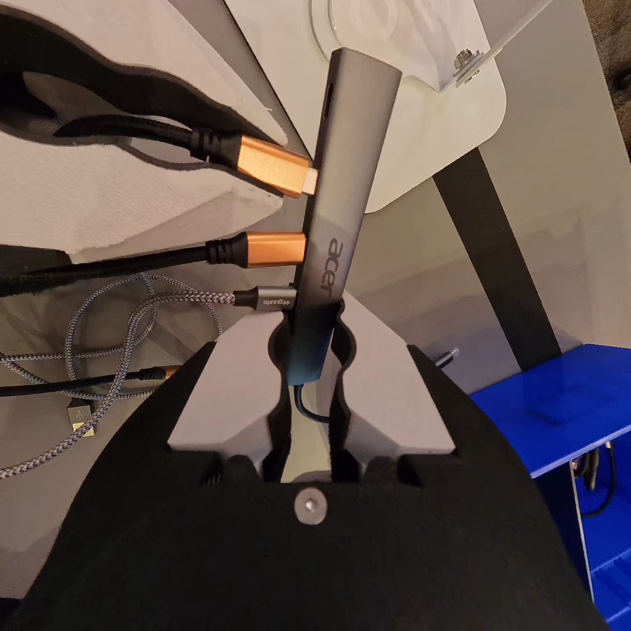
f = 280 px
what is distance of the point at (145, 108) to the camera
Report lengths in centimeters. 7.1 cm.
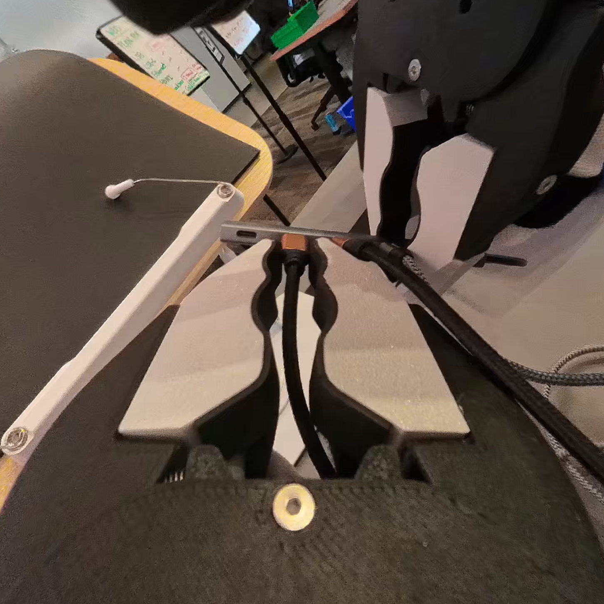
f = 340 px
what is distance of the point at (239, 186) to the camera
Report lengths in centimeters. 26.2 cm.
